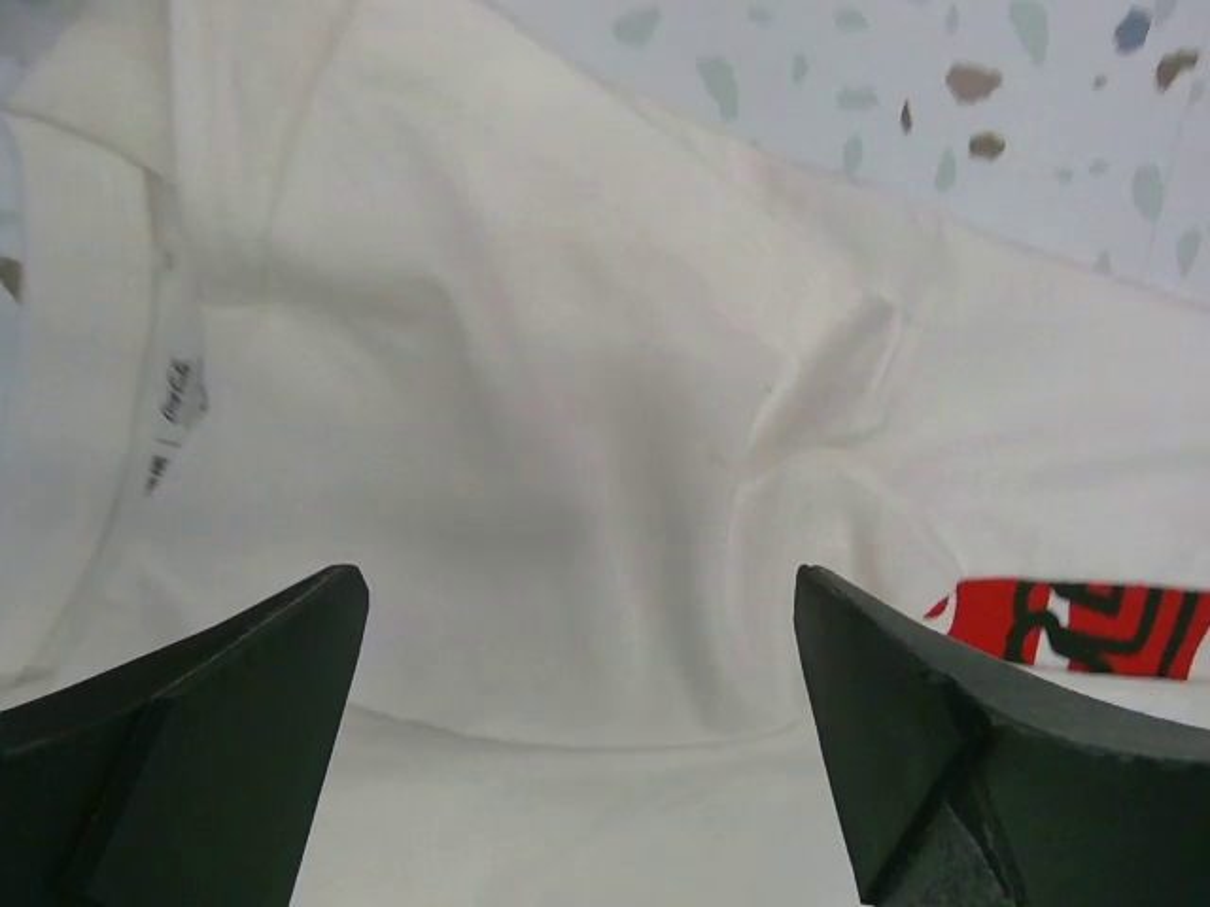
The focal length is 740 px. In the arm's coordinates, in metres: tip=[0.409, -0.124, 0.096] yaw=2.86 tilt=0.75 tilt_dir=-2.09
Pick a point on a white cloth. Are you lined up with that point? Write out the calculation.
White cloth: pixel (564, 363)
Spot straight below the gripper: (531, 510)
Offset right in the picture ≈ 0.010 m
Offset up in the picture ≈ 0.045 m
Picture right, in the arm's axes = (cos(yaw), sin(yaw)) = (cos(2.86), sin(2.86)) = (-0.961, 0.278)
Picture up, in the arm's axes = (-sin(yaw), cos(yaw)) = (-0.278, -0.961)
Move = offset right * picture right + offset up * picture up = 0.010 * (-0.961, 0.278) + 0.045 * (-0.278, -0.961) = (-0.022, -0.040) m
Goal = tip + move = (0.409, -0.124) + (-0.022, -0.040) = (0.387, -0.164) m
Distance to move = sqrt((-0.022)^2 + (-0.040)^2) = 0.046 m
Lined up (within 0.02 m)? 0.046 >= 0.02, so no
